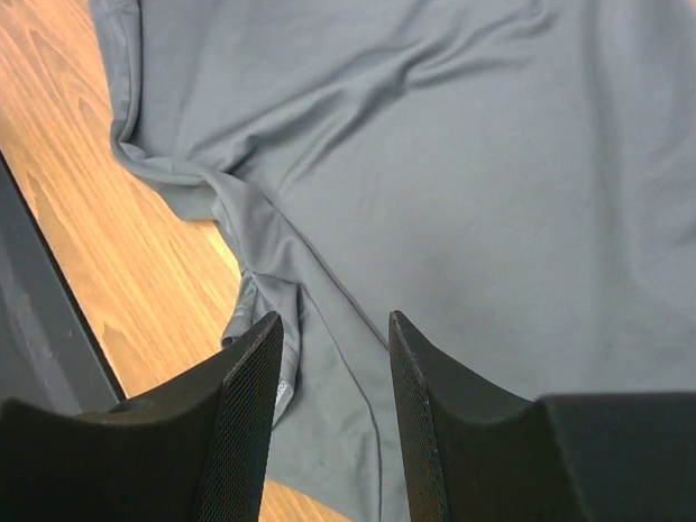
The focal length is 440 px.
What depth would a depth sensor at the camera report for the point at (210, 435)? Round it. 3 inches
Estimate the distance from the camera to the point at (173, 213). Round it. 14 inches
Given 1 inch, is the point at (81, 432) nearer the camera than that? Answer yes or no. no
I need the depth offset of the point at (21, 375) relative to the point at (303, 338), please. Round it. 4 inches
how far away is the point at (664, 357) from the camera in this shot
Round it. 9 inches
